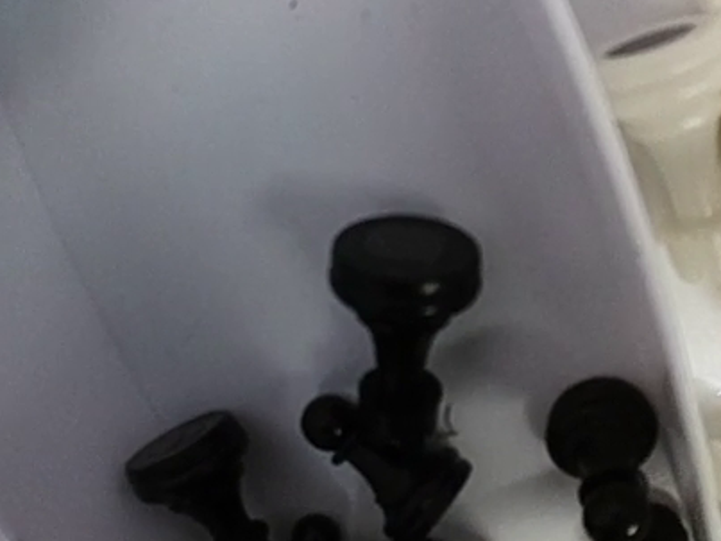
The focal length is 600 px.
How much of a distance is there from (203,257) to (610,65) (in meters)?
0.060

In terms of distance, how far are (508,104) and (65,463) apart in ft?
0.251

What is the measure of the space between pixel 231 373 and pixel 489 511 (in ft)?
0.149

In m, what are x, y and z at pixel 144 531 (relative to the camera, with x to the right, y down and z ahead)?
(-0.034, 0.040, 0.085)

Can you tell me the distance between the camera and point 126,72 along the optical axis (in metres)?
0.079

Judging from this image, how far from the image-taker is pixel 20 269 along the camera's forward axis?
3.19 inches

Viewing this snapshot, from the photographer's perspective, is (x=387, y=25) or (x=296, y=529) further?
(x=296, y=529)

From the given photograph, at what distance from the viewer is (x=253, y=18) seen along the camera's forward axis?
72 mm

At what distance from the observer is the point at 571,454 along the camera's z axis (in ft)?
0.245

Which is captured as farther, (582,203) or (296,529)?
(296,529)

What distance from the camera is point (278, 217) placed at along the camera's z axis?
0.080m

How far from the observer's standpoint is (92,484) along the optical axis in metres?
0.079

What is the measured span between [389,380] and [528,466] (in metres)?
0.028

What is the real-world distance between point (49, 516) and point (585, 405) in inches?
2.93

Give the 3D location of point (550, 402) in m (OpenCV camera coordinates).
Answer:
(0.026, 0.018, 0.080)

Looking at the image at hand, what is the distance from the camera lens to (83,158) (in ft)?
0.279

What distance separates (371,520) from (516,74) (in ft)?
0.236

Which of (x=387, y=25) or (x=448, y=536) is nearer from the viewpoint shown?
(x=387, y=25)

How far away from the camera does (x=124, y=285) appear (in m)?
0.090

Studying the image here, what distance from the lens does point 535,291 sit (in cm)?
7.5

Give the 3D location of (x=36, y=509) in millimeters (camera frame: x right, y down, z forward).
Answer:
(-44, 32, 69)
